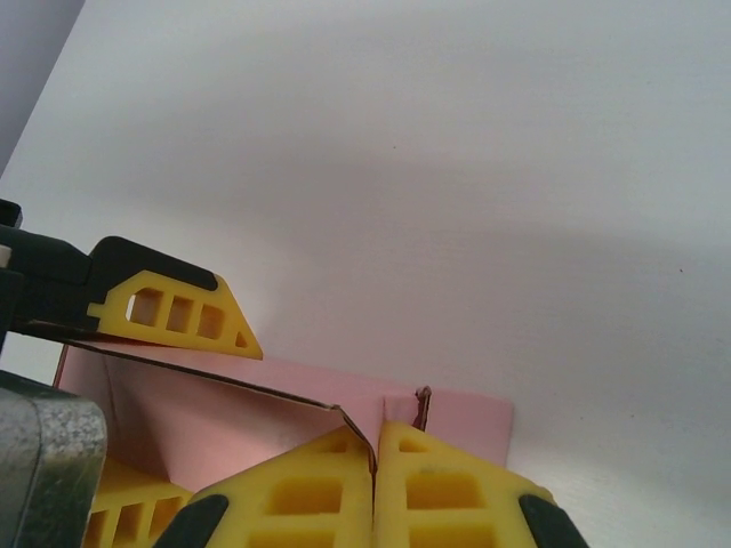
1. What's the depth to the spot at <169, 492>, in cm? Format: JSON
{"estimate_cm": 13.5}
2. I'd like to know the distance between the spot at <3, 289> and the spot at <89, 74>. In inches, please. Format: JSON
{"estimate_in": 19.8}
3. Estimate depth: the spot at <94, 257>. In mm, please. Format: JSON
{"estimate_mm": 120}
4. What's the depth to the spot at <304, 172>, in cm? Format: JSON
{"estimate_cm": 28.9}
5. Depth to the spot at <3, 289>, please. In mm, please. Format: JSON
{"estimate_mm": 104}
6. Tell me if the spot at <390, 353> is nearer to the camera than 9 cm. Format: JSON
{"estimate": false}
